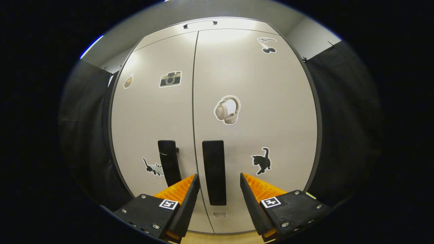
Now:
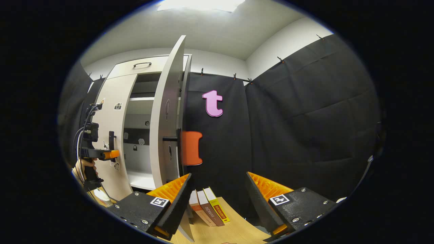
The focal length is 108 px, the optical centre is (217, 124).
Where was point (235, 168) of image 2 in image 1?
hidden
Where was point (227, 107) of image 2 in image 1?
hidden
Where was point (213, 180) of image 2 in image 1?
hidden
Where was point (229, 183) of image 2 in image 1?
hidden
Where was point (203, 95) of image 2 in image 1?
hidden
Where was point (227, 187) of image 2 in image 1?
hidden
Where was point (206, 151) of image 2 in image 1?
hidden
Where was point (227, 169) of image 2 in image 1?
hidden
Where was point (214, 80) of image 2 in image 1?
hidden
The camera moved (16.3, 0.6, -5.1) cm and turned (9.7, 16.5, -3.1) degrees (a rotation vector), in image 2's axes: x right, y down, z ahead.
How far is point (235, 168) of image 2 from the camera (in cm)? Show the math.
In image 1: hidden, so can't triangulate
Estimated depth ~ 68.1 cm
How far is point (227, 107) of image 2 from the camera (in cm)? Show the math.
In image 1: hidden, so can't triangulate
Estimated depth ~ 77.0 cm
